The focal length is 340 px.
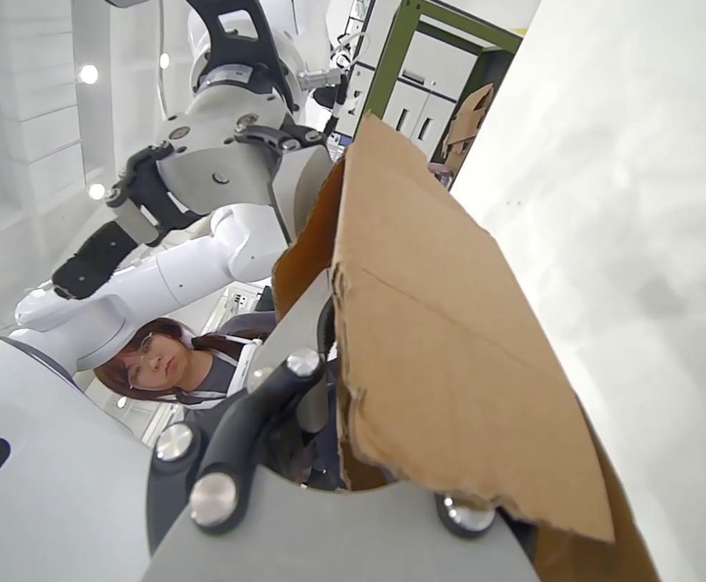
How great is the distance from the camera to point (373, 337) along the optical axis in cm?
7.7

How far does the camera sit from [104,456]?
0.358m

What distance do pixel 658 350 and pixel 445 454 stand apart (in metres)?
0.216

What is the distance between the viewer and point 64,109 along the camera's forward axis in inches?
139.94

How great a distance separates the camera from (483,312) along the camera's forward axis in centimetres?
10.1

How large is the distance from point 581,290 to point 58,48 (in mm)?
5208

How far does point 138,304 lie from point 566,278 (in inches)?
21.65

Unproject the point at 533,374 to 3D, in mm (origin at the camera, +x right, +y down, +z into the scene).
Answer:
(49, 23, 93)

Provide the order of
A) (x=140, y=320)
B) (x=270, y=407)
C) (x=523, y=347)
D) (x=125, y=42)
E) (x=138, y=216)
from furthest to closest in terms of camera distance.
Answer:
(x=125, y=42), (x=140, y=320), (x=138, y=216), (x=523, y=347), (x=270, y=407)

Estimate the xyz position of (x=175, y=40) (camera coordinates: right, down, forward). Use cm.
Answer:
(-260.5, -362.8, 451.4)

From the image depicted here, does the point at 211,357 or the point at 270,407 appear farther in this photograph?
the point at 211,357

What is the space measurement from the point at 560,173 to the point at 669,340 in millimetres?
196

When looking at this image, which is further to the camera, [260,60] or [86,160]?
[86,160]

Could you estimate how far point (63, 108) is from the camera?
3.537m

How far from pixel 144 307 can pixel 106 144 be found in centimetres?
496.4

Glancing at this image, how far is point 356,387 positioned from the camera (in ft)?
0.221

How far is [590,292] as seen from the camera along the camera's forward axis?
0.261 m

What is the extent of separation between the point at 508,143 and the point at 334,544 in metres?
0.493

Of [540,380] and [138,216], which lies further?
[138,216]

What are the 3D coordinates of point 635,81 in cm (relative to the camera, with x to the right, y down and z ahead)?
(23.1, -17.0, 24.7)

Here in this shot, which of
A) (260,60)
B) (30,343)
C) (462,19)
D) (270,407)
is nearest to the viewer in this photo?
(270,407)

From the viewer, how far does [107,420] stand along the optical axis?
1.310ft

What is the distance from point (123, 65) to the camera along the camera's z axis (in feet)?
12.908
